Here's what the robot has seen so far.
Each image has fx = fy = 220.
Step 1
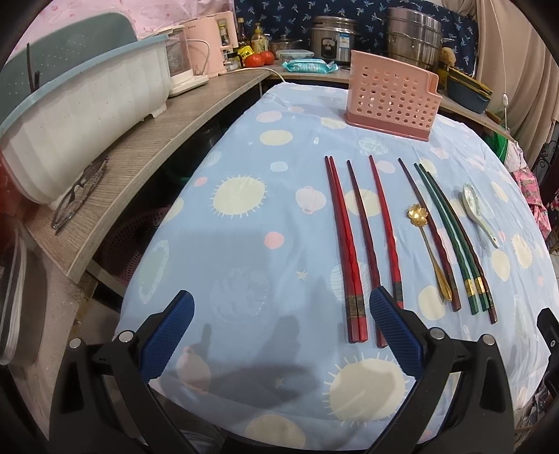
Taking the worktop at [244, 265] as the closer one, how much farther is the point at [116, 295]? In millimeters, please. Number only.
62
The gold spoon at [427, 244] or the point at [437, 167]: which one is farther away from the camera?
point at [437, 167]
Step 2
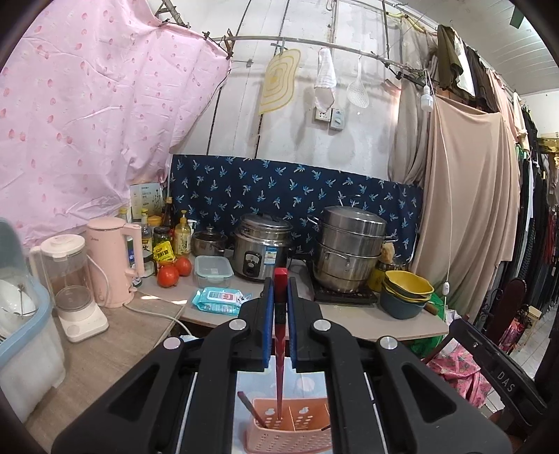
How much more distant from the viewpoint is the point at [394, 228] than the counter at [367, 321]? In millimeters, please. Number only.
369
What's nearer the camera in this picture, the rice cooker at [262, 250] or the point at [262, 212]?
rice cooker at [262, 250]
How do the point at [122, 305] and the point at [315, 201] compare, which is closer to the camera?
point at [122, 305]
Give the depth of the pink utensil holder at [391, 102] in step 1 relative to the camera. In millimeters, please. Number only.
301
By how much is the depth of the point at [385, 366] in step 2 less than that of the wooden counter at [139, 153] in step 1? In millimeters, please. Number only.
208
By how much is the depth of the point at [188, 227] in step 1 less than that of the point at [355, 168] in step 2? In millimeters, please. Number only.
965
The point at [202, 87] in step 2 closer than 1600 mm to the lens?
Yes.
